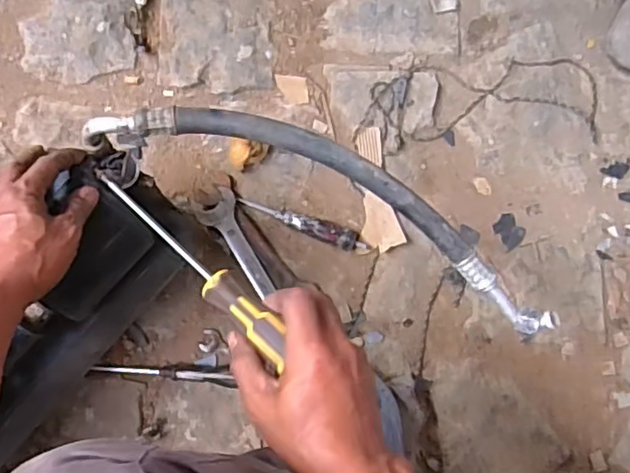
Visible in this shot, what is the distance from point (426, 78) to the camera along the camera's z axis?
83.6 cm

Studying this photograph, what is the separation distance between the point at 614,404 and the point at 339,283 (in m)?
0.390

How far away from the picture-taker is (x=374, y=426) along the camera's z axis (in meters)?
0.391

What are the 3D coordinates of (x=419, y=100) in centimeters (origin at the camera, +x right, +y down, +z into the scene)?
(14.1, -18.4, 83.5)

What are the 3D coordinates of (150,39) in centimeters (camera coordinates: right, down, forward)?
(-22.3, -26.4, 81.4)

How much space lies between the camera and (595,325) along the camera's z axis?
812mm

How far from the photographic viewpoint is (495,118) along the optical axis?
2.731ft

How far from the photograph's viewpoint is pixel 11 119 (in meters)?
0.796

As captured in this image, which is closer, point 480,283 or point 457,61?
point 480,283

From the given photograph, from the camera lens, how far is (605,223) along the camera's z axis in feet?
2.753

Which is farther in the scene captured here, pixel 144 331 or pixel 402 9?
pixel 402 9

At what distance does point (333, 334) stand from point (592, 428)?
1.851 ft

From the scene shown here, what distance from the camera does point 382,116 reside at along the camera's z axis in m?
0.827

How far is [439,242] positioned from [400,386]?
25.8cm

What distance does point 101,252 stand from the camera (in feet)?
1.728

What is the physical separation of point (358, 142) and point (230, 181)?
179 mm

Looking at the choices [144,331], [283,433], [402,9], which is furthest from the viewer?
[402,9]

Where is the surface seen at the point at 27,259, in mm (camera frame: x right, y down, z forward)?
(-201, 16, 414)

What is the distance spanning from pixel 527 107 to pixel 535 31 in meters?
0.111

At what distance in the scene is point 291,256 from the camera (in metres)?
0.797

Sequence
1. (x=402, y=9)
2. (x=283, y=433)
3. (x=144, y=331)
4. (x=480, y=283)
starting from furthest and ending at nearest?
(x=402, y=9), (x=144, y=331), (x=480, y=283), (x=283, y=433)

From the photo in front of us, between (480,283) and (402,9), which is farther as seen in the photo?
(402,9)

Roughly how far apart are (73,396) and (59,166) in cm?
37.5
